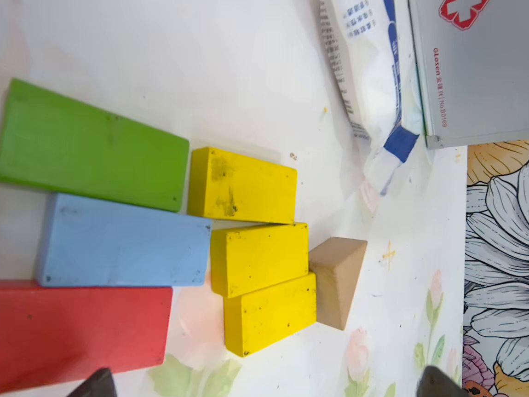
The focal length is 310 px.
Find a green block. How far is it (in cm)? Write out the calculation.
Location: (73, 148)
Opposite edges: (86, 196), (101, 109)
Size in the image = √((101 − 86)² + (196 − 109)²) = 88 px
Actual size ≈ 3.0 cm
Depth = focal length × actual size / size in the image = 310 × 3.0 / 88 = 10.6 cm
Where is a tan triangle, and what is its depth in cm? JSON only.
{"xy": [336, 258], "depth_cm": 19.5}
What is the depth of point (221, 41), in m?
0.16
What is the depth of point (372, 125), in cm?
21.4
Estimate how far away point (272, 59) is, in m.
0.18
